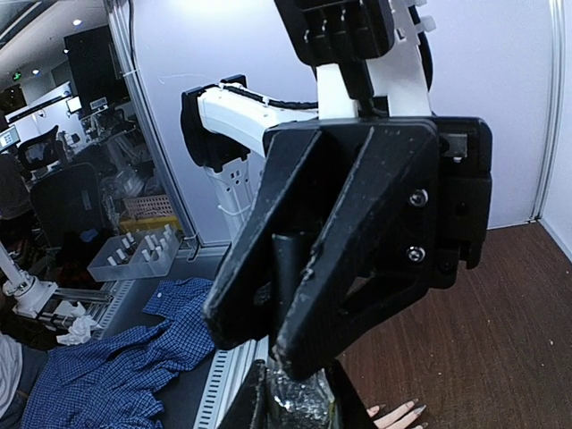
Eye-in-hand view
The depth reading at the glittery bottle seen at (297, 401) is 67 millimeters.
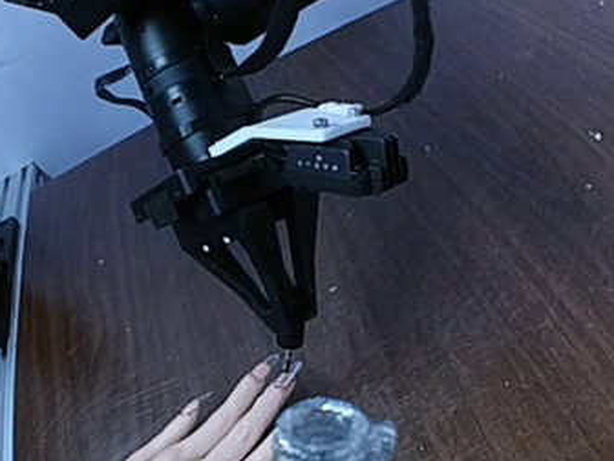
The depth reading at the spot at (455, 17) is 643 millimeters.
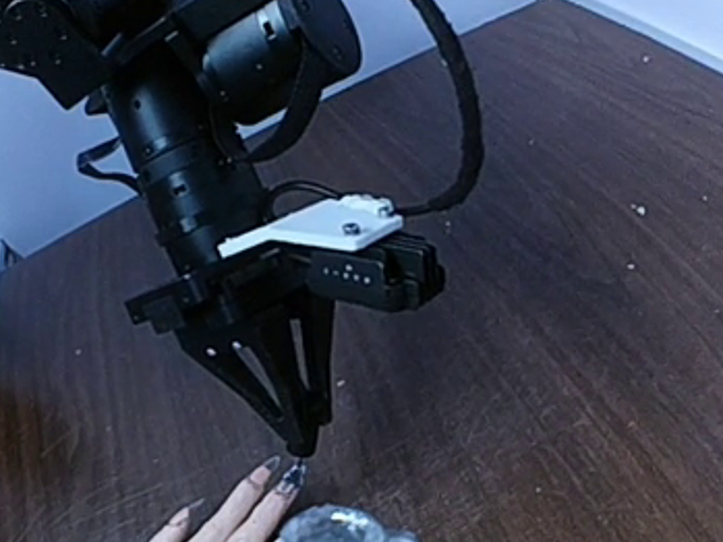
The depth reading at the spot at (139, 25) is 301 millimeters.
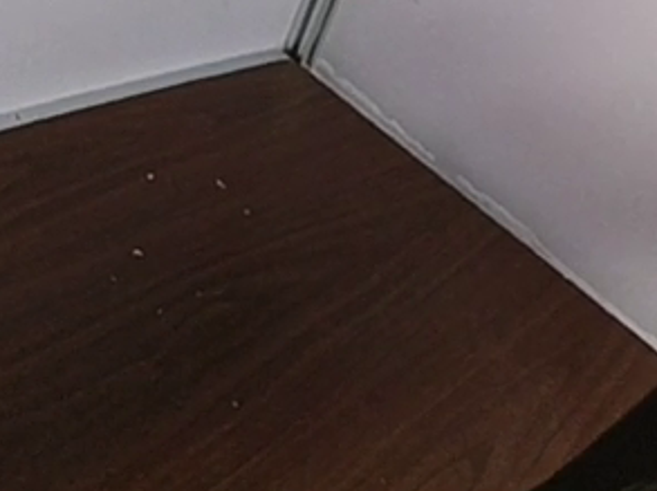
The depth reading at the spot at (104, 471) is 400 millimeters.
